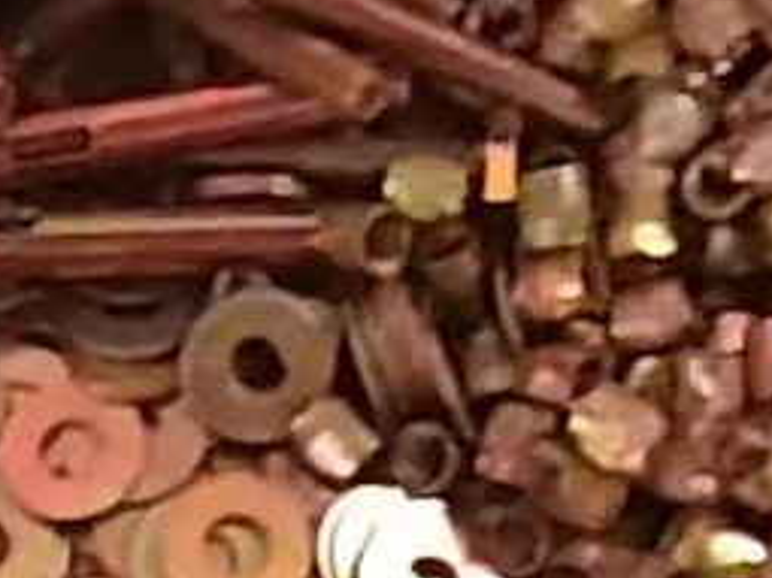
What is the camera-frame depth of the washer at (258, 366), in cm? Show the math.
Edges: (258, 283), (258, 449)
Real span parallel to the image plane ≈ 2.8 cm
Span in the image = 449 - 283 = 166 px
Focal length ≈ 1980 px
Distance from the camera = focal length × real span / span in the image = 1980 × 2.8 / 166 = 33.4 cm
